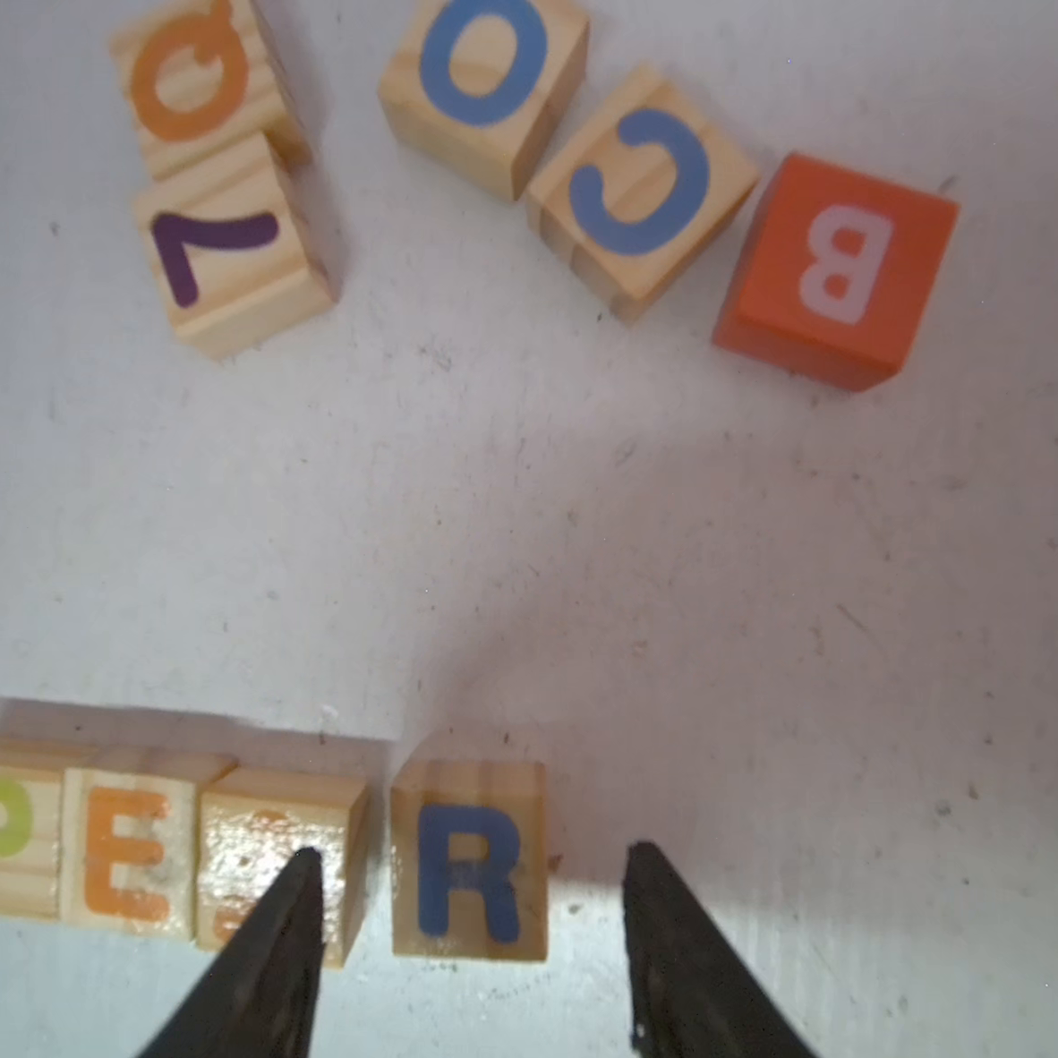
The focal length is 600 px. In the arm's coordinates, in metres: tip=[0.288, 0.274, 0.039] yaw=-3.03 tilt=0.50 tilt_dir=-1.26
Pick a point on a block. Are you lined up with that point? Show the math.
Block: pixel (256, 829)
Going straight down, the gripper lands at: (499, 832)
Offset right in the image ~ -0.047 m
Offset up in the image ~ -0.002 m
Image right, in the arm's axes = (cos(yaw), sin(yaw)) = (cos(-3.03), sin(-3.03)) = (-0.994, -0.111)
Image up, in the arm's axes = (-sin(yaw), cos(yaw)) = (0.111, -0.994)
Move = offset right * image right + offset up * image up = -0.047 * (-0.994, -0.111) + (-0.002) * (0.111, -0.994) = (0.046, 0.007) m
Goal = tip + move = (0.288, 0.274) + (0.046, 0.007) = (0.334, 0.281) m
Length of the move = sqrt(0.046**2 + 0.007**2) = 0.047 m
Lined up (within 0.02 m)? 0.047 >= 0.02, so no
